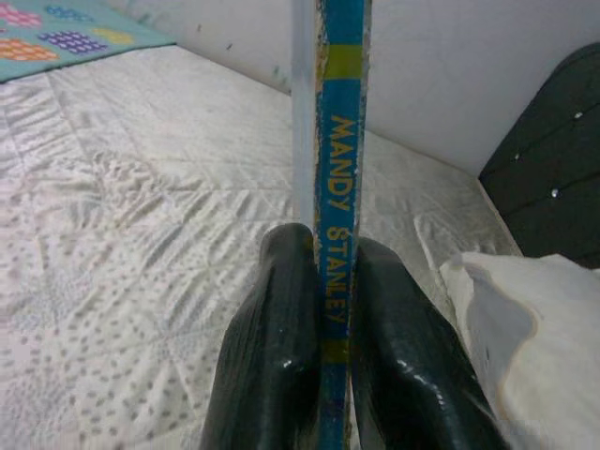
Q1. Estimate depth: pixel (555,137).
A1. roughly 106.4 cm

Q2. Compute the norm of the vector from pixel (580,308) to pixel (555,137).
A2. roughly 69.7 cm

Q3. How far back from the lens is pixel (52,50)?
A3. roughly 92.3 cm

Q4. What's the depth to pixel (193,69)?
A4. roughly 119.1 cm

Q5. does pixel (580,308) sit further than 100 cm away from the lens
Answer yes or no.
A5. no

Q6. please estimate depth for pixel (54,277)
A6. roughly 44.8 cm

